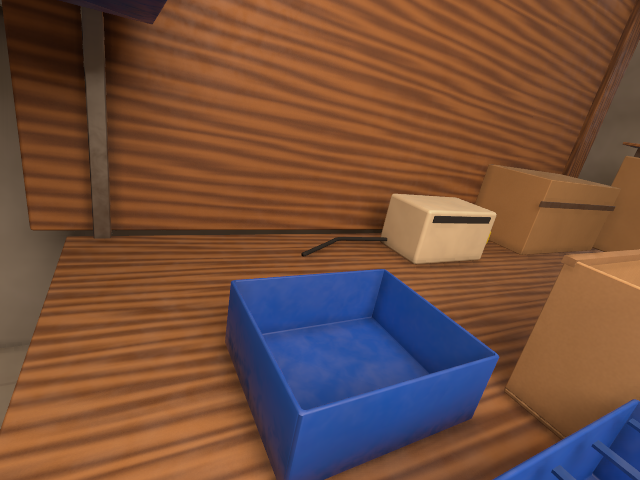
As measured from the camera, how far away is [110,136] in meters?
1.100

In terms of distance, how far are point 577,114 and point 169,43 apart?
94.30 inches

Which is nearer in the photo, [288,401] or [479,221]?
[288,401]

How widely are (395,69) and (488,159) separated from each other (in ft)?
2.810

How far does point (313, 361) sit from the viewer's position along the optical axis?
2.498 ft

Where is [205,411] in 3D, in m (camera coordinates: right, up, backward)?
(-0.201, -0.302, -0.605)

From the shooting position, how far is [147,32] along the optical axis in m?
1.040

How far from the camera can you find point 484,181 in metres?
2.011

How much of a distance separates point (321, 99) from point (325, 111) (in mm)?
50

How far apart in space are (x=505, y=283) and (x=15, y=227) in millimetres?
2048

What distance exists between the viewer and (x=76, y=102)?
3.373ft

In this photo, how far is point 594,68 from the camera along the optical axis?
208.7cm

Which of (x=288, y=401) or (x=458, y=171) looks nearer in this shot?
(x=288, y=401)

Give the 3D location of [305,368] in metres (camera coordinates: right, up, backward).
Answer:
(-0.031, -0.275, -0.736)

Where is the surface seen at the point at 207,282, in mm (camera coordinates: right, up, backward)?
(-330, -125, -1007)

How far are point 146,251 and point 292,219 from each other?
618 mm

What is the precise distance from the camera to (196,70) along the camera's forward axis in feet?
3.732

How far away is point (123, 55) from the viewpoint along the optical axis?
103.5 cm

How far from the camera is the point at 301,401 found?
2.140 ft

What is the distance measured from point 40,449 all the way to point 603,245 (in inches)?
112.27

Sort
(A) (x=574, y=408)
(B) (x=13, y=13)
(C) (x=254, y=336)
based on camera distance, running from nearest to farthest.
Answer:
(C) (x=254, y=336) < (A) (x=574, y=408) < (B) (x=13, y=13)

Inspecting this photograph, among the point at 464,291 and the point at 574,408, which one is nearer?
the point at 574,408

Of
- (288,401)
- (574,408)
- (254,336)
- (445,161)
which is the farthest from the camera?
(445,161)
